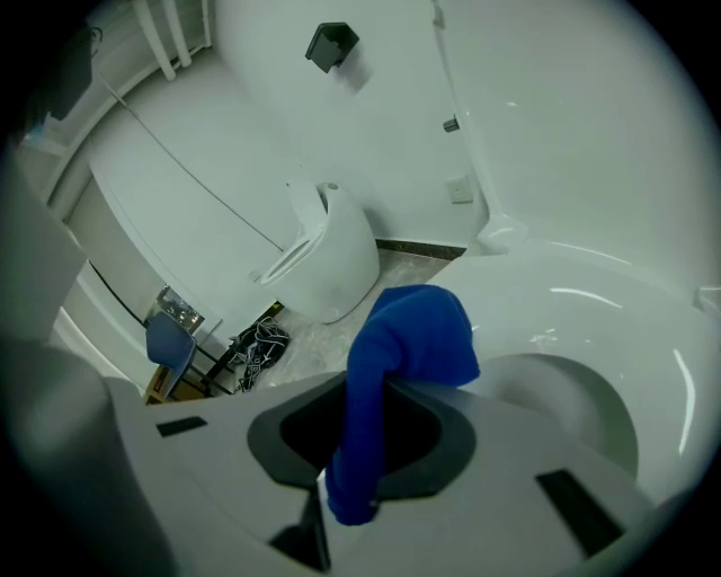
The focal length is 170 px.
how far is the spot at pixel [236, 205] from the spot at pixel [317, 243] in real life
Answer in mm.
1031mm
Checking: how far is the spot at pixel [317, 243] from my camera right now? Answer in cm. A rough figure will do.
72cm
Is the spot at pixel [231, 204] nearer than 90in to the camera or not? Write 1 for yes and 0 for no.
1
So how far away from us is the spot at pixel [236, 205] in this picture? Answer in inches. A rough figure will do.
43in
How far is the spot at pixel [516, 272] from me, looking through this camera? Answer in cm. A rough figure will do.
12cm
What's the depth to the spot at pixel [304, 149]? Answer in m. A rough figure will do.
1.00m
